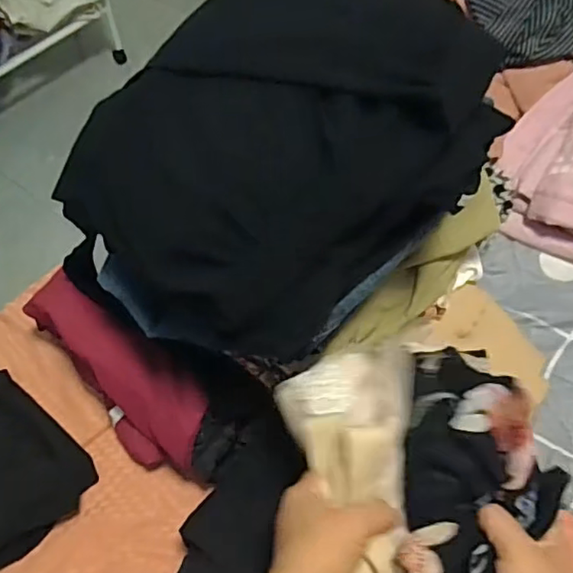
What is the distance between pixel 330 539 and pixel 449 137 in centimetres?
29.6

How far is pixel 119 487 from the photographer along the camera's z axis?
0.649m

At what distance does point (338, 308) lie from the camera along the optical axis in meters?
0.516

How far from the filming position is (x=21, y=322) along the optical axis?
77.6 centimetres

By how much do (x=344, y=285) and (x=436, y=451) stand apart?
0.484 feet

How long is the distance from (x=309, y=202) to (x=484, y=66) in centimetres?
19.7

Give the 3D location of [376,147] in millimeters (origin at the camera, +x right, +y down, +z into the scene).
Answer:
(61, -96, 449)

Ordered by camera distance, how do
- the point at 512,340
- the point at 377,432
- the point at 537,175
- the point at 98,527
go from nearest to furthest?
the point at 377,432 → the point at 98,527 → the point at 512,340 → the point at 537,175

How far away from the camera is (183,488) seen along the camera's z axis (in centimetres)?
65.0

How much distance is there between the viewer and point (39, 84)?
5.659 ft

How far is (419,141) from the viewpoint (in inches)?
17.86

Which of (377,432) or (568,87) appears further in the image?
(568,87)

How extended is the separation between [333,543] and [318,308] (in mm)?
183

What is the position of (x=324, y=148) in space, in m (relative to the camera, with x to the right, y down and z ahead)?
(0.024, -0.095, 0.440)

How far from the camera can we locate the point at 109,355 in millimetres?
622

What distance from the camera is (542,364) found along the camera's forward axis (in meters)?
0.704

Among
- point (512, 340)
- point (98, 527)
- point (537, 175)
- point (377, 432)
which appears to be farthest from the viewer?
point (537, 175)

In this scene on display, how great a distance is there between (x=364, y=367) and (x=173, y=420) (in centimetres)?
22.2

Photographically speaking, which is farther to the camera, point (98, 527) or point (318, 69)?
point (98, 527)

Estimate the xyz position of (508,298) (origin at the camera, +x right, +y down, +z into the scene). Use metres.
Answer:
(0.270, 0.021, 0.783)

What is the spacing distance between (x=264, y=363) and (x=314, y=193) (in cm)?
22.8

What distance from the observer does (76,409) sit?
0.689 meters

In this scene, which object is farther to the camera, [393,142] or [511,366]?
[511,366]
